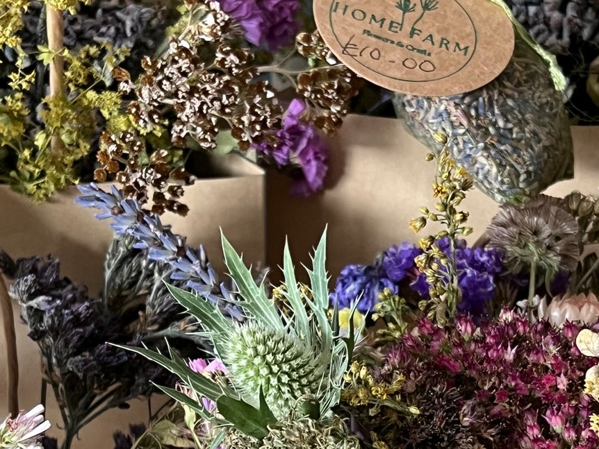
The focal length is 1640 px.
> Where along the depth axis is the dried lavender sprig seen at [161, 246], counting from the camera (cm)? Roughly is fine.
~46 cm
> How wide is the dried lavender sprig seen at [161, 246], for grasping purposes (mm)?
~10 mm
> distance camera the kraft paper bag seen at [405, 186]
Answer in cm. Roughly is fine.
~53 cm
